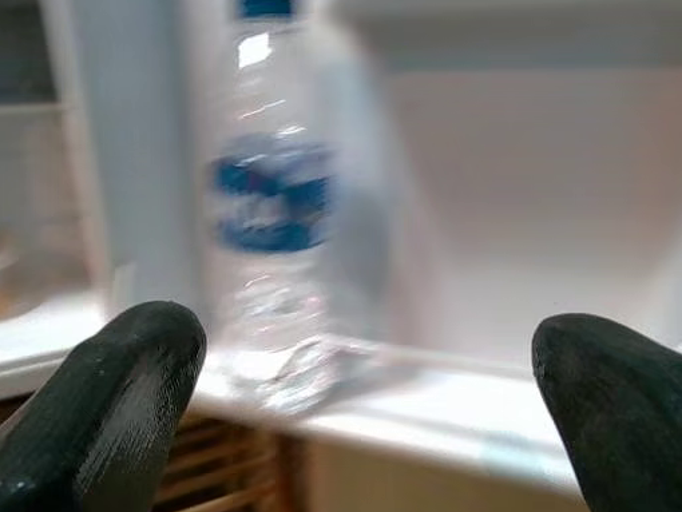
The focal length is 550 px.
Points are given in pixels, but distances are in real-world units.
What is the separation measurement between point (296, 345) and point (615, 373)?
25.0cm

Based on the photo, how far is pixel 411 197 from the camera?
326mm

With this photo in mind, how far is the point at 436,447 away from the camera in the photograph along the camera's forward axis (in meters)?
0.303

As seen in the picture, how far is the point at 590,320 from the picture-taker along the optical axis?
0.302 ft

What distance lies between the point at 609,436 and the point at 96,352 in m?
0.073

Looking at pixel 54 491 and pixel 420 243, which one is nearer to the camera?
pixel 54 491

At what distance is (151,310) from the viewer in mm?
87

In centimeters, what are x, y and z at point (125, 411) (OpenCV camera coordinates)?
(-2.7, 2.0, 6.7)

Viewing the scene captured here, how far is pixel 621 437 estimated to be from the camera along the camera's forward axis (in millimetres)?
75

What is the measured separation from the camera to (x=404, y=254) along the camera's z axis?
1.115 ft

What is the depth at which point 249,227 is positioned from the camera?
0.908ft

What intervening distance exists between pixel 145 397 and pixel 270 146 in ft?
0.675

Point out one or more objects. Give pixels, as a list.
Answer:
- water bottle [274, 214]

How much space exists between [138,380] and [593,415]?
0.066 m

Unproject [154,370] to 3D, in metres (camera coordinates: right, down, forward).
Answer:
(-0.026, 0.016, 0.075)

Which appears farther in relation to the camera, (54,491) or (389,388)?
(389,388)

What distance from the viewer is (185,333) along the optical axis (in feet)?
0.293

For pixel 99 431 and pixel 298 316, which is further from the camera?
pixel 298 316
